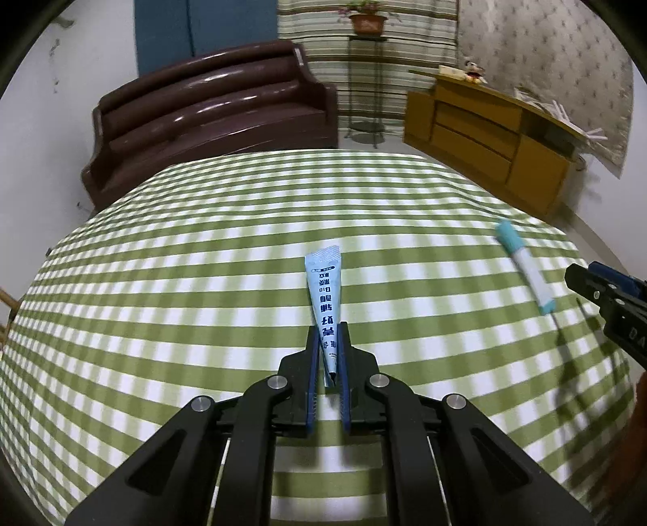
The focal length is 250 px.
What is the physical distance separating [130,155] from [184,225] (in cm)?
179.7

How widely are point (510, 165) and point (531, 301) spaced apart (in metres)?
1.48

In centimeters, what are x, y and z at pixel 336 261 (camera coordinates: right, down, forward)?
(0.6, -0.7, 15.2)

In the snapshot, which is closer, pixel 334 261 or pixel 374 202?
pixel 334 261

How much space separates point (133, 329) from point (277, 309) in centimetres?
12.3

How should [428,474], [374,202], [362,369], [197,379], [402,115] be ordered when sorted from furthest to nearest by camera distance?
[402,115] → [374,202] → [197,379] → [362,369] → [428,474]

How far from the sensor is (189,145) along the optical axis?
120.3cm

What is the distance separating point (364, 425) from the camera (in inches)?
2.52

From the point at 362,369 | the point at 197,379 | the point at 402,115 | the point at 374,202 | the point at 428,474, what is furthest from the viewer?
the point at 402,115

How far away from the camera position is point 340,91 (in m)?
1.65

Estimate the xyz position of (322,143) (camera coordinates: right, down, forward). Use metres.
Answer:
(-0.037, -0.947, 1.652)

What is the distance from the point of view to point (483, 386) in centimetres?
11.6

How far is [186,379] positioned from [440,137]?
1929 millimetres

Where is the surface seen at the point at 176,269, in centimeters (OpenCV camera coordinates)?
(-13.1, -0.3, 19.0)

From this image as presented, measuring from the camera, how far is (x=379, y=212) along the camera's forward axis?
24.3 cm

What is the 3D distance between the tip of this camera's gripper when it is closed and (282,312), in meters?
0.04

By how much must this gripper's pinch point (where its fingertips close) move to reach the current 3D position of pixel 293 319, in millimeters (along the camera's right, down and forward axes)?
(-21, -5, 26)

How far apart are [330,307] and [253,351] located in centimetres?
5.6

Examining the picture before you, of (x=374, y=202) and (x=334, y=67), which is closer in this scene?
(x=374, y=202)

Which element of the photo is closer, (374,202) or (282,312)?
(282,312)

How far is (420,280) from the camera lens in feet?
0.56

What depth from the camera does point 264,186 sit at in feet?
0.98

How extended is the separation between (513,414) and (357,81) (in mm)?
2192

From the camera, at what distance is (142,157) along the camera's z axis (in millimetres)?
1186

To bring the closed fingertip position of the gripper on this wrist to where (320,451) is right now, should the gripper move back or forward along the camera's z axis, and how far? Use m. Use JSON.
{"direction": "back", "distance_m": 0.028}

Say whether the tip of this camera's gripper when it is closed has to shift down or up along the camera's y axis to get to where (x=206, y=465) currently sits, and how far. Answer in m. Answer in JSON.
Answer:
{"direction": "down", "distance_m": 0.019}

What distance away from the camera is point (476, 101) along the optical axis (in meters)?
1.03
